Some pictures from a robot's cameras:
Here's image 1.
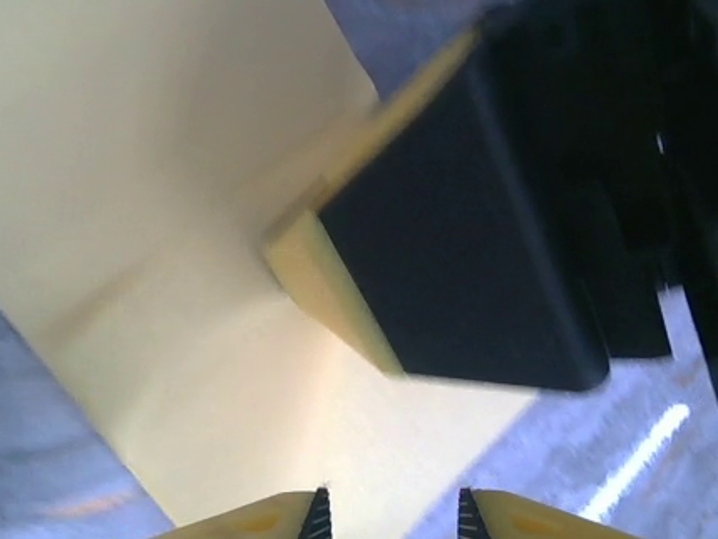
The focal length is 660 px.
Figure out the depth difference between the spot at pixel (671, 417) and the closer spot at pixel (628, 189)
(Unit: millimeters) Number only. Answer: 116
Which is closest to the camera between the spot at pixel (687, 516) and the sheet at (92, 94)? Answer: sheet at (92, 94)
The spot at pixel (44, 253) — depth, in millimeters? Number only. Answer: 128
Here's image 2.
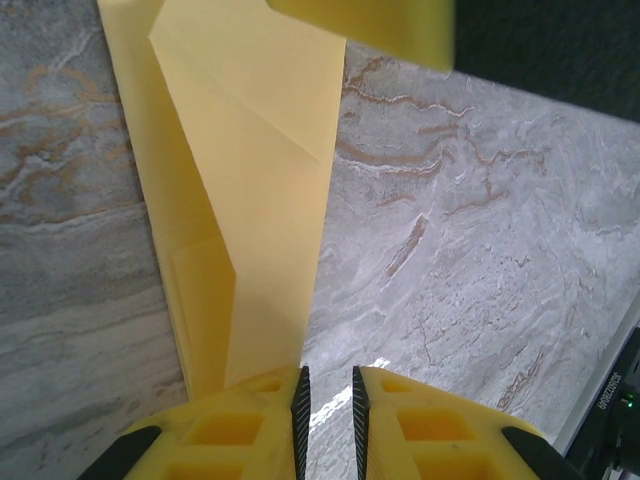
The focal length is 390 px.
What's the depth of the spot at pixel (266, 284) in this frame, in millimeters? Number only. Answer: 91
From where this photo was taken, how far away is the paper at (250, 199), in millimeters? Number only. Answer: 85
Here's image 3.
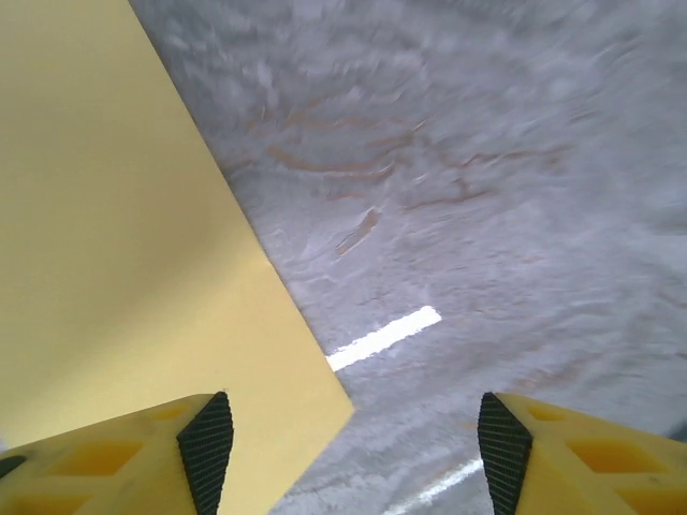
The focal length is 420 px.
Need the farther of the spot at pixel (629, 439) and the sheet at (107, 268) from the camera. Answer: sheet at (107, 268)
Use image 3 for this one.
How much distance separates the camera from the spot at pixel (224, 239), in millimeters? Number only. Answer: 164
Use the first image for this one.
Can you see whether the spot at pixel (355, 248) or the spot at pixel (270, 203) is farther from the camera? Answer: spot at pixel (270, 203)
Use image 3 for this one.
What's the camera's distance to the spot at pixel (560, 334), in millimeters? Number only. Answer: 220
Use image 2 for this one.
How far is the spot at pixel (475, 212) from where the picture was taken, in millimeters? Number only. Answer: 152
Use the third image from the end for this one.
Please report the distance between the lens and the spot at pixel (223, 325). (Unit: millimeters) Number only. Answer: 144
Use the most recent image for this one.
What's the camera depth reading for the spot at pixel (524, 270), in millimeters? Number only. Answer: 207
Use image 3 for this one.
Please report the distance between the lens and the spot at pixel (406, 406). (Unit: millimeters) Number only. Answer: 199
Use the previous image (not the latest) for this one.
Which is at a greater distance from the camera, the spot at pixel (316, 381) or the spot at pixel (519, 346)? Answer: spot at pixel (519, 346)
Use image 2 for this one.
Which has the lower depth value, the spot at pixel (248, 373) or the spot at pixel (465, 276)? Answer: spot at pixel (248, 373)
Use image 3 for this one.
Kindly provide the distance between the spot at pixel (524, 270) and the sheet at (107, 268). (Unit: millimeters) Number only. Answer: 182
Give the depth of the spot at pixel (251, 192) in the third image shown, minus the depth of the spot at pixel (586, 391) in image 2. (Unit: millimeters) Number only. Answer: -125
